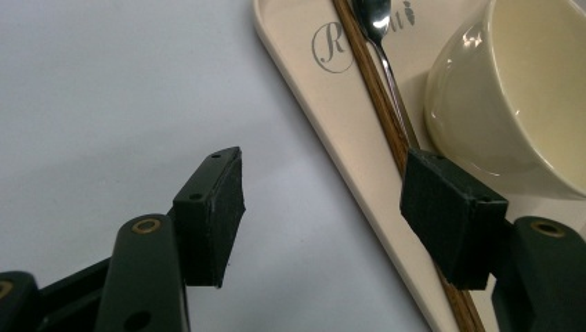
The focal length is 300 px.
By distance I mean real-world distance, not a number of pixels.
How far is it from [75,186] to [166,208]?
0.04m

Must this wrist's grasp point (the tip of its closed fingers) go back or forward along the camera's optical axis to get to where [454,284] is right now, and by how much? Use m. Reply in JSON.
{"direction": "back", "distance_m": 0.033}

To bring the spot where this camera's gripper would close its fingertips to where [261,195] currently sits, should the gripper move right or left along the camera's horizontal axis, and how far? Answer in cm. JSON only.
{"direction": "left", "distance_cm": 2.5}

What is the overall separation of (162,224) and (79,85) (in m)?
0.10

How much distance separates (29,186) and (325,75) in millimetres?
147

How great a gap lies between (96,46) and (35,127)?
1.73 inches

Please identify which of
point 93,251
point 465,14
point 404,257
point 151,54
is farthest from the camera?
point 465,14

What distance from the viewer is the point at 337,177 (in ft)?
0.53

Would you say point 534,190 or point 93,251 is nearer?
point 93,251

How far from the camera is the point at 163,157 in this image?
0.13 metres

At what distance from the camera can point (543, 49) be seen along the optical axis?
19.0 centimetres

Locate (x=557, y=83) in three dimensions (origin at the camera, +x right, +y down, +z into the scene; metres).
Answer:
(0.172, -0.054, 0.193)

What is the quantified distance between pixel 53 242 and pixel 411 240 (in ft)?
0.55

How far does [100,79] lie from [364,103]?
0.14m

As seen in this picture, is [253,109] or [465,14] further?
[465,14]

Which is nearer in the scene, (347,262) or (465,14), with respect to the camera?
(347,262)

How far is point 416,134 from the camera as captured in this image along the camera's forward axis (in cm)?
19.1

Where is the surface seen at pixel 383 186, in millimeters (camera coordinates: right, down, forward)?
(51, 11, 171)

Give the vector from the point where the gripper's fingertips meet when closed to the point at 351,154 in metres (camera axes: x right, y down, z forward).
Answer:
(0.023, -0.009, 0.056)

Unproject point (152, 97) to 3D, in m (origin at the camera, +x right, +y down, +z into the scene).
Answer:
(-0.064, -0.032, 0.137)

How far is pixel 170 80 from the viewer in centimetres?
14.2

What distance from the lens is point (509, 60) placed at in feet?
0.66

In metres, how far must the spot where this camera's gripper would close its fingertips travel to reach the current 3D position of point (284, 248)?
0.05

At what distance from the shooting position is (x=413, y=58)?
8.18 inches

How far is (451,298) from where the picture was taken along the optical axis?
0.17 meters

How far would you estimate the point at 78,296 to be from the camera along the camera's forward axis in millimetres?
64

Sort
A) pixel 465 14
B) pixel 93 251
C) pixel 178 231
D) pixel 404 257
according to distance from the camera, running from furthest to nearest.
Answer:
pixel 465 14
pixel 404 257
pixel 93 251
pixel 178 231
